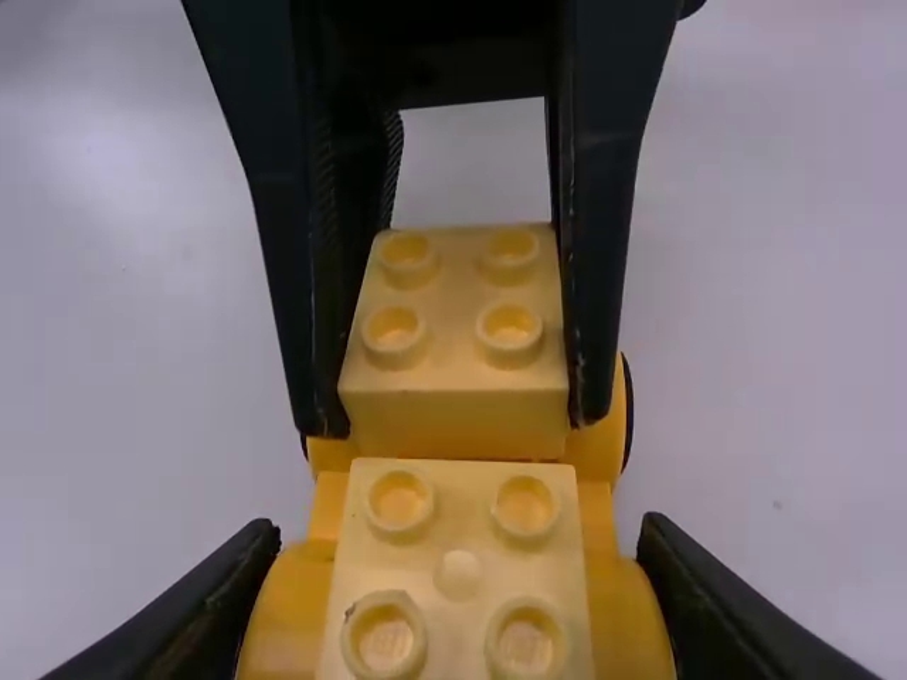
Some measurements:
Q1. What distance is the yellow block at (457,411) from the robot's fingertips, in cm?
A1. 3.3

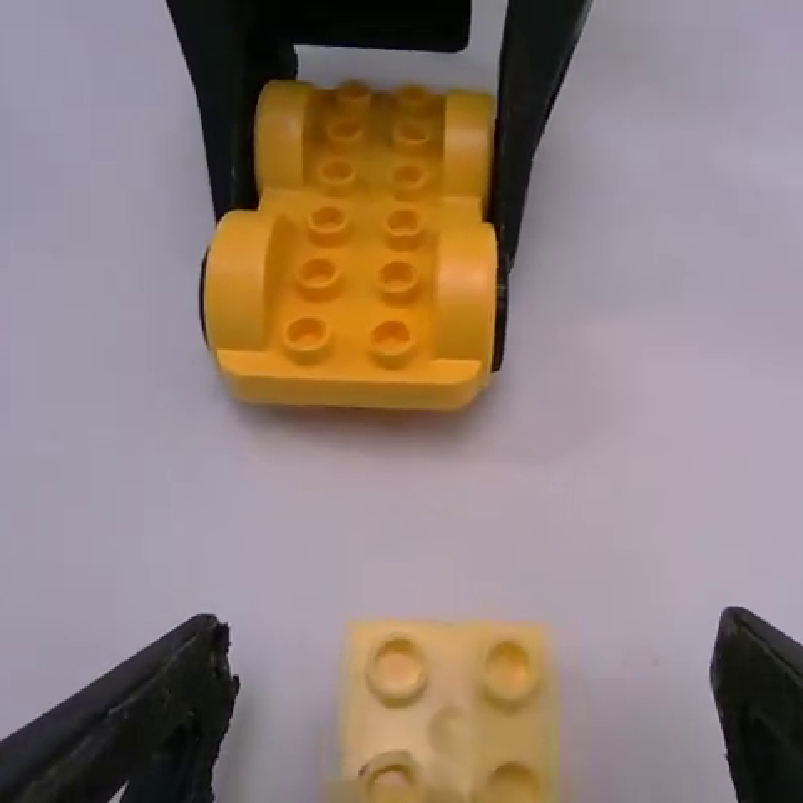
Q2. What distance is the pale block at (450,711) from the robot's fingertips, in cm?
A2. 0.9

